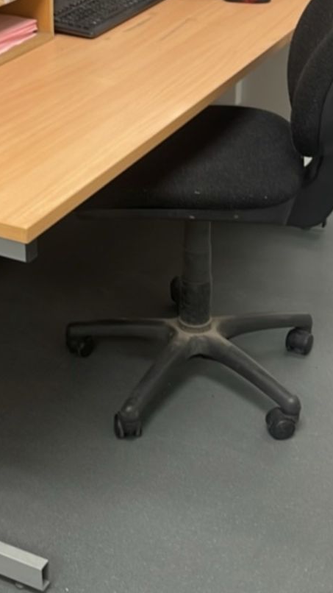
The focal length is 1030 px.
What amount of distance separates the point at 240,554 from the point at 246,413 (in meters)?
0.42

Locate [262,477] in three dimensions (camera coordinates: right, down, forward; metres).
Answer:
(0.19, 0.35, 2.10)

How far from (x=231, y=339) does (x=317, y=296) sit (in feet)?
1.13

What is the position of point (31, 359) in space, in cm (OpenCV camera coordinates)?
(-32, 15, 242)

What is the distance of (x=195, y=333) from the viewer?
2.35 meters

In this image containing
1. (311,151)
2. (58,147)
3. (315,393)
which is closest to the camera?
(58,147)

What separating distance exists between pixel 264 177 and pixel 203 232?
27cm

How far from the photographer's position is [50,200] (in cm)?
148

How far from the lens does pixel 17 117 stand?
5.83 feet

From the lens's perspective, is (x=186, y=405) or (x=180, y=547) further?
(x=186, y=405)

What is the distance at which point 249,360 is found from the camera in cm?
229

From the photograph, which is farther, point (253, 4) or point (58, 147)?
point (253, 4)

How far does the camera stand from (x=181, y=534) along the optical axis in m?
1.95

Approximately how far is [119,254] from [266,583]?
4.09 feet

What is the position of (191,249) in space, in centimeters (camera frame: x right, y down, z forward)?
(5, -11, 227)

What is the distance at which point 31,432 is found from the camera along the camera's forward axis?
219cm

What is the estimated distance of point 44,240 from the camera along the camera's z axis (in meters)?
2.93

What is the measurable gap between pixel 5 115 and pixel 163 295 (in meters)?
1.01

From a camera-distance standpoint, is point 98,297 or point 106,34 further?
point 98,297

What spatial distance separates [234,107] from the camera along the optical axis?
2.31 metres

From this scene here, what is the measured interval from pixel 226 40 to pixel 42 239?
95 cm

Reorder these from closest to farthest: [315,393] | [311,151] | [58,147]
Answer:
1. [58,147]
2. [311,151]
3. [315,393]

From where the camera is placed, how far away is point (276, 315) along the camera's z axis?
2.46 metres
